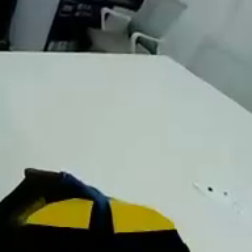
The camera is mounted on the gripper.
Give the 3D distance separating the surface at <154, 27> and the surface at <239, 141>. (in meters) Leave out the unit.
1.676

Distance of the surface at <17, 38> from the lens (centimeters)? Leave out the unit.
215.7

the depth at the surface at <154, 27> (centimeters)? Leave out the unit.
212.7

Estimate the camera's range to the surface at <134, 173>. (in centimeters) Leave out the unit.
41.0

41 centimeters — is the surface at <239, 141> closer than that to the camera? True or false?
false

